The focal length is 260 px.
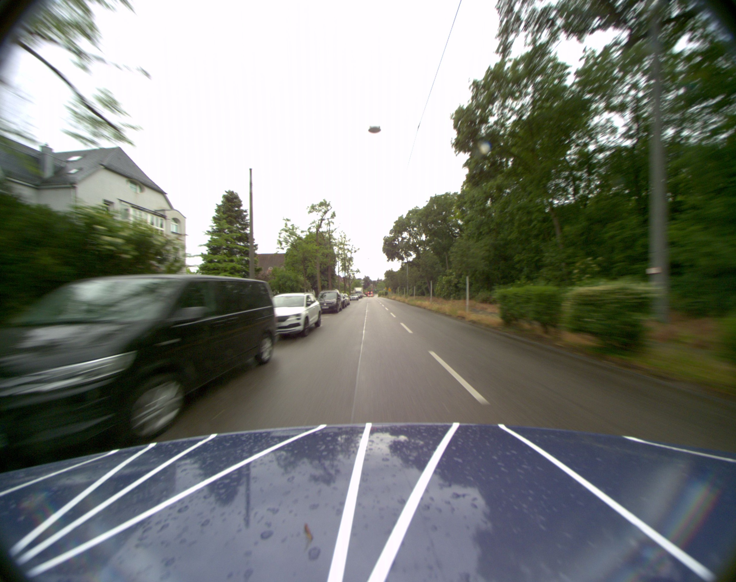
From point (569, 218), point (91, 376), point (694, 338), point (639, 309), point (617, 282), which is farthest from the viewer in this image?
point (569, 218)

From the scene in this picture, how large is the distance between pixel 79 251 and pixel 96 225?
0.96m

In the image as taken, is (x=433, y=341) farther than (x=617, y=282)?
No

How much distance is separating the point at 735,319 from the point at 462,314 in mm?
9043

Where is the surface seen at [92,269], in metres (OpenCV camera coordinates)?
(-8.10, -0.71, 7.56)

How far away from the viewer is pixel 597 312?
5490mm

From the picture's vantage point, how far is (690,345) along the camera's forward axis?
7201 millimetres

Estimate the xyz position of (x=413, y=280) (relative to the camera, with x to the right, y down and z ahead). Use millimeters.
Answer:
(5502, -1735, 32431)

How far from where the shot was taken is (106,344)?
2.66 metres

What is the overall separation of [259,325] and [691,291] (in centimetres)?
1497

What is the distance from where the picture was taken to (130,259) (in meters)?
8.17

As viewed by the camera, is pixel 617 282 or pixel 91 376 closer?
pixel 91 376

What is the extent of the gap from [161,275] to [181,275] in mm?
1660

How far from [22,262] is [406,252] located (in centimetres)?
4529

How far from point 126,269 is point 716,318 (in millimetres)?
21451

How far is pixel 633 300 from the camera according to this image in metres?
4.80

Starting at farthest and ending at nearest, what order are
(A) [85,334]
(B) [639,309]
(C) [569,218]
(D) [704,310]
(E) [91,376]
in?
1. (C) [569,218]
2. (D) [704,310]
3. (B) [639,309]
4. (A) [85,334]
5. (E) [91,376]

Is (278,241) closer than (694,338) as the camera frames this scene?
No

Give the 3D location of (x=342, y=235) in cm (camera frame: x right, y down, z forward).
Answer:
(-605, -1320, 5874)

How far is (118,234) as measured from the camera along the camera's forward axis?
8.98m

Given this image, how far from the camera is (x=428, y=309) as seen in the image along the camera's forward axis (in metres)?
21.8

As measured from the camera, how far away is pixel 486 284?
2785 centimetres

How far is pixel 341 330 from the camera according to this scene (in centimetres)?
1141
